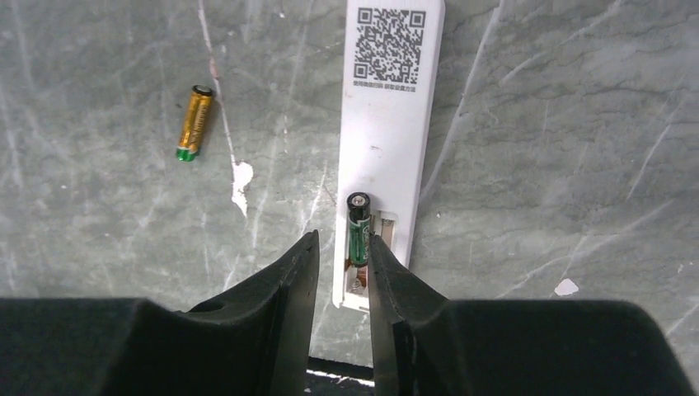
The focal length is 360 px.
Query: If I drew a straight line from the grey marbled table at (536, 165) to the slim white rectangular remote control at (388, 124), how long would it be?
1. 67 millimeters 2. 33 millimeters
Result: 1
Query: Estimate depth: the slim white rectangular remote control at (388, 124).
1. 144 millimeters 2. 206 millimeters
Result: 1
Query: How far are the surface at (588, 217) and the copper-orange cylindrical battery at (194, 123) from each other?
1. 19 millimeters 2. 196 millimeters 3. 89 millimeters 4. 41 millimeters
Result: 2
Query: From this vantage point, how far off is the grey marbled table at (536, 165)?
1. 260 millimeters 2. 153 millimeters 3. 755 millimeters 4. 443 millimeters
Result: 2
